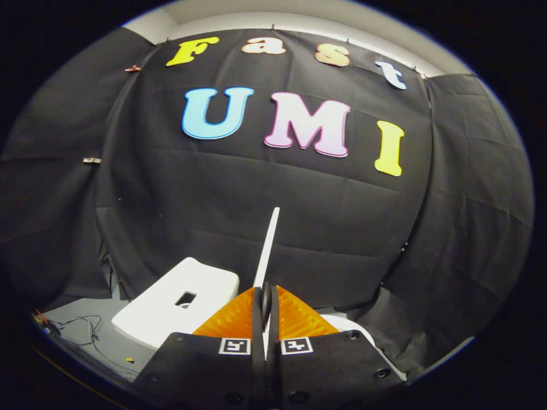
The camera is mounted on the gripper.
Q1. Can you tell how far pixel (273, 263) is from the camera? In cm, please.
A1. roughly 78.6 cm

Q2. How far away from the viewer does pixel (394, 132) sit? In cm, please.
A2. roughly 69.8 cm

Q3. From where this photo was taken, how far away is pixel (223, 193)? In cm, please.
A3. roughly 75.7 cm

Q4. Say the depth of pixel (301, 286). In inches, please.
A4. roughly 31.7 in

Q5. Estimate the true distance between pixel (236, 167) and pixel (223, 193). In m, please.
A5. roughly 0.133 m

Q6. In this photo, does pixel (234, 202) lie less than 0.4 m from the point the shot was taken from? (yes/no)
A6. no

